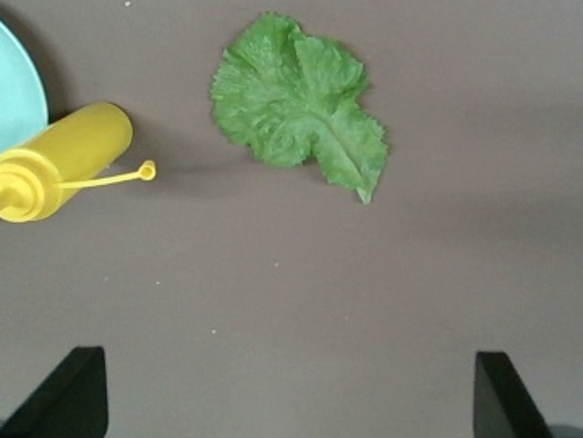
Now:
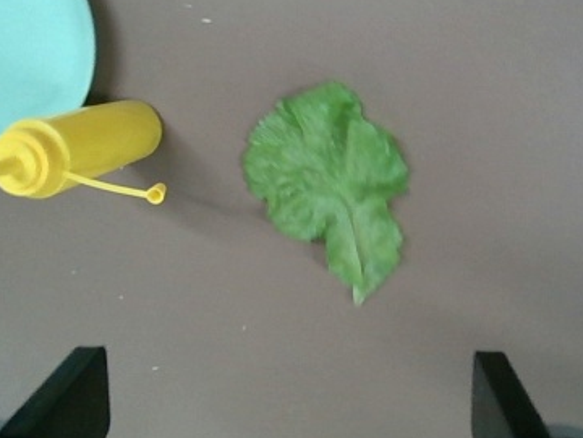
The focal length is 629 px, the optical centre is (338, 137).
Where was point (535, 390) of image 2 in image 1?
[547, 213]
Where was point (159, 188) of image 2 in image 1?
[149, 165]
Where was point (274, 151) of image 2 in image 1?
[238, 97]
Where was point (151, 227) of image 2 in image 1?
[156, 209]
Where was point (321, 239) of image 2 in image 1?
[311, 158]
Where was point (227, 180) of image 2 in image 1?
[207, 141]
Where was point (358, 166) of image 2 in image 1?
[318, 80]
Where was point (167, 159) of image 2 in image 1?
[145, 144]
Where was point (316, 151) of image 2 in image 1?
[275, 82]
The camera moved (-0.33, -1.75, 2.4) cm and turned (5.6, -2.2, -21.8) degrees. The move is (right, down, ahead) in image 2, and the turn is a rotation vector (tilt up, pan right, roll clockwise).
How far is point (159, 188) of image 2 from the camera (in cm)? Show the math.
Same point in image 1: (149, 165)
Lens distortion: small
Corrected for the turn = (149, 165) rotated by (-5.6, 2.2, 21.8) degrees = (165, 157)
Disparity in y = 157 − 188 = -31 px
Pixels from centre = 157 − 137 = 20 px
Depth = (focal length × move down − pixels from centre × move ahead) ÷ disparity = (629 × (-1.75) − 20 × 2.4) ÷ (-31) = (-1100.75 − 48) ÷ (-31) = -1148.75 ÷ (-31) = 37.1 cm
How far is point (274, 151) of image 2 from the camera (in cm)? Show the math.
Same point in image 1: (238, 97)
Lens distortion: small
Corrected for the turn = (238, 97) rotated by (-5.6, 2.2, 21.8) degrees = (273, 128)
Disparity in y = 128 − 151 = -23 px
Pixels from centre = 128 − 137 = -9 px
Depth = (focal length × move down − pixels from centre × move ahead) ÷ disparity = (629 × (-1.75) − (-9) × 2.4) ÷ (-23) = (-1100.75 − (-21.6)) ÷ (-23) = -1079.15 ÷ (-23) = 46.9 cm
